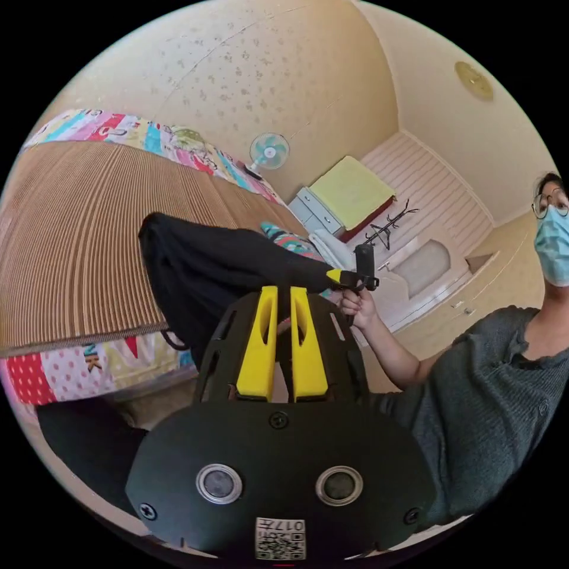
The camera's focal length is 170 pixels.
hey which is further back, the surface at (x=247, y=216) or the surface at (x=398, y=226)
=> The surface at (x=398, y=226)
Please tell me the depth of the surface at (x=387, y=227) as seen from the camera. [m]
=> 2.29 m
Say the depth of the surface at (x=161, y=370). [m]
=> 0.24 m
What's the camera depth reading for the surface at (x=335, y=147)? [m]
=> 2.05 m
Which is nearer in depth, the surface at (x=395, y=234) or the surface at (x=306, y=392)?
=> The surface at (x=306, y=392)
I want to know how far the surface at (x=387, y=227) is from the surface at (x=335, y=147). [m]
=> 1.55 m
